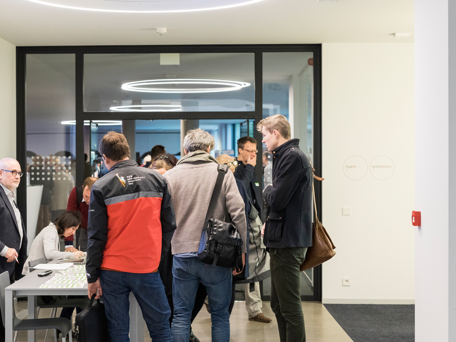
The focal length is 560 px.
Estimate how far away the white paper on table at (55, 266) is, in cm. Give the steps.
Edges: (32, 267), (71, 266)
Physical size: about 30.7 cm
Size in pixels = sqrt((71 - 32)^2 + (267 - 266)^2) = 39 px
Distance = focal length * physical size / size in pixels = 560 * 30.7 / 39 = 440.8 cm
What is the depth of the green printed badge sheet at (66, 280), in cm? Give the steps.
Edges: (41, 284), (87, 283)
Physical size: about 30.9 cm
Size in pixels = sqrt((87 - 41)^2 + (284 - 283)^2) = 46 px
Distance = focal length * physical size / size in pixels = 560 * 30.9 / 46 = 376.2 cm
